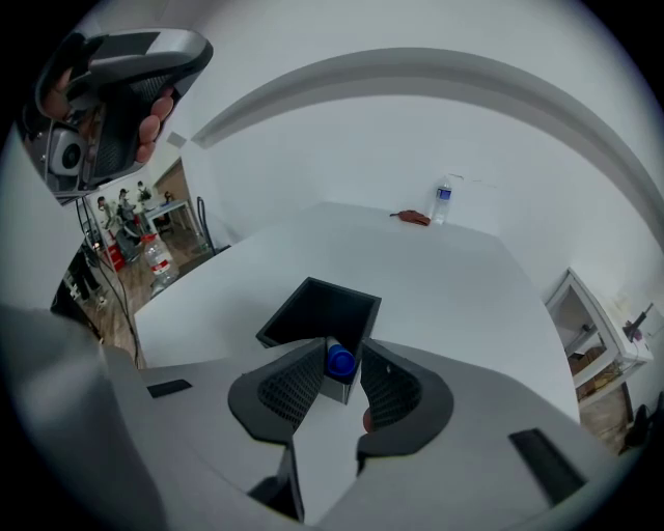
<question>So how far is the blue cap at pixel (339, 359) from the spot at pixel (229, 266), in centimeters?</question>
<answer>41.7 centimeters</answer>
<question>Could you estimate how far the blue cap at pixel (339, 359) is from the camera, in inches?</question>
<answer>3.9 inches</answer>
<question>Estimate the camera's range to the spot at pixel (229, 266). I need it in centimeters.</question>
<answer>38.6 centimeters</answer>
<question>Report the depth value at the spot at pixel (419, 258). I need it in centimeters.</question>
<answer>41.6 centimeters</answer>
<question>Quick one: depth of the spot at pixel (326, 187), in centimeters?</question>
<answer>83.0 centimeters</answer>
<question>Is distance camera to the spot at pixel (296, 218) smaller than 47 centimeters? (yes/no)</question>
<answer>no</answer>
